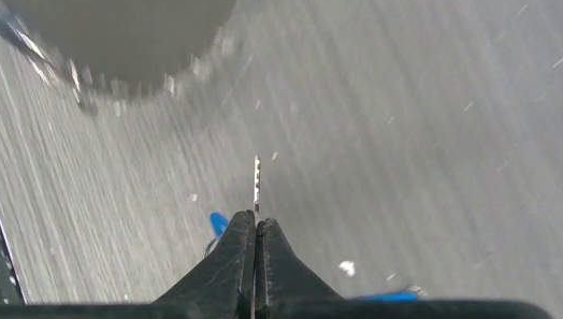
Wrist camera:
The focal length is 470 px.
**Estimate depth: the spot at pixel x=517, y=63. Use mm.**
315 millimetres.

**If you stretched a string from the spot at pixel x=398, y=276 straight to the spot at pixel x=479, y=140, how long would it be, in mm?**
104 millimetres.

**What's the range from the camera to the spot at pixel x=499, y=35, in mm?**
317 millimetres.

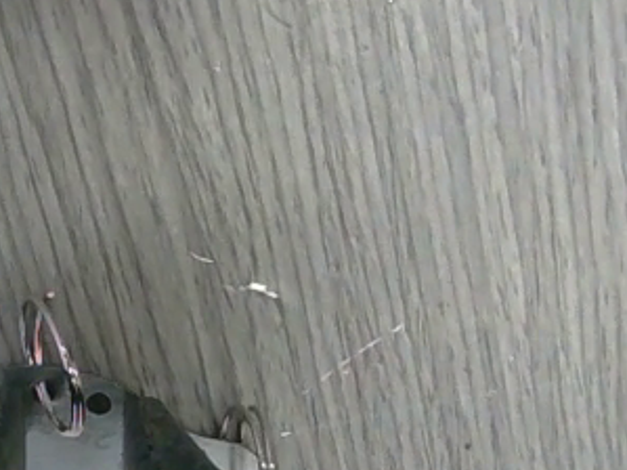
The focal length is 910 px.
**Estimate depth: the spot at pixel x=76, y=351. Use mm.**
146 millimetres.

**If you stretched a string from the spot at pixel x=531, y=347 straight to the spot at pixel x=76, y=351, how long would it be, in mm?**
74 millimetres.

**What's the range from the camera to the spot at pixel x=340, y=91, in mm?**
142 millimetres.

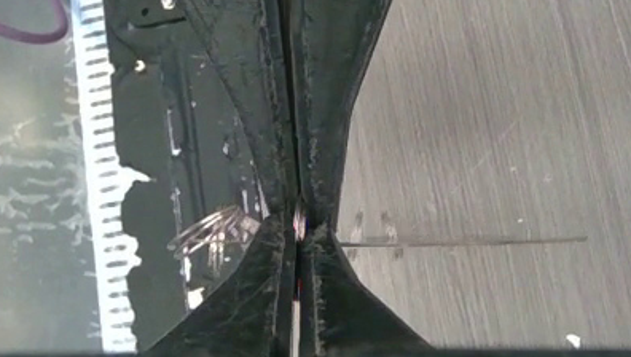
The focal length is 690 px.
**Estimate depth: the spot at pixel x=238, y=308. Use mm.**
95 millimetres.

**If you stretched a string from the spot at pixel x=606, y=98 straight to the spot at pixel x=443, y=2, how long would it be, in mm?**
128 millimetres.

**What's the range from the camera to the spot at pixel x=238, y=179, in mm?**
493 millimetres.

